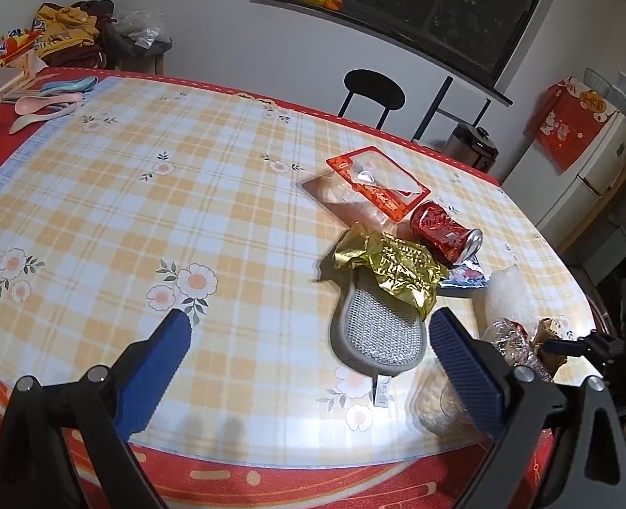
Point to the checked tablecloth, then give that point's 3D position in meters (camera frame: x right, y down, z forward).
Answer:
(116, 189), at (-0.237, -0.074, 0.298)

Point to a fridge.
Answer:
[596, 156]

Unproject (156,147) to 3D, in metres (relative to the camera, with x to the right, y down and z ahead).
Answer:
(-0.226, -0.149, 0.366)

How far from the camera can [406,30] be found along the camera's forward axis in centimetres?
114.7

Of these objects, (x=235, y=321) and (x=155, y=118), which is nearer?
(x=235, y=321)

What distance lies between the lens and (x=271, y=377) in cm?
23.7

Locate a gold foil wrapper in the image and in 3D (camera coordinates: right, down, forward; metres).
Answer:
(388, 268), at (0.078, 0.015, 0.306)

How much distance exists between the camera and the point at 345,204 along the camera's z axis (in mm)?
418

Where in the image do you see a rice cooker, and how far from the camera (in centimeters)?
(470, 143), 124.1 centimeters

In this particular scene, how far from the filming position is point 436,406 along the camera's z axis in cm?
26.1

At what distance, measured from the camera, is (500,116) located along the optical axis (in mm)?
1486

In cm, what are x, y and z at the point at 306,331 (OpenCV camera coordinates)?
(-0.6, 7.2, 27.6)

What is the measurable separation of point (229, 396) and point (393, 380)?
0.156 meters

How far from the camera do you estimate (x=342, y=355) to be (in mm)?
272

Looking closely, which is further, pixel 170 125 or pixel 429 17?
pixel 429 17

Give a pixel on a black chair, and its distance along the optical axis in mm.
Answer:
(373,93), 1009 mm

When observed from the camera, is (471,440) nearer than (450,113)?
Yes

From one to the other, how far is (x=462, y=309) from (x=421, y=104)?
141.4cm

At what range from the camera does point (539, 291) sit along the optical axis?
1.505 feet

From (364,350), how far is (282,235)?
16.0 cm

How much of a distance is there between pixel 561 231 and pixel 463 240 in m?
1.924

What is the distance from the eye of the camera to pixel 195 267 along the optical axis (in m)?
0.278

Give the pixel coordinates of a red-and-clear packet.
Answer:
[376,182]
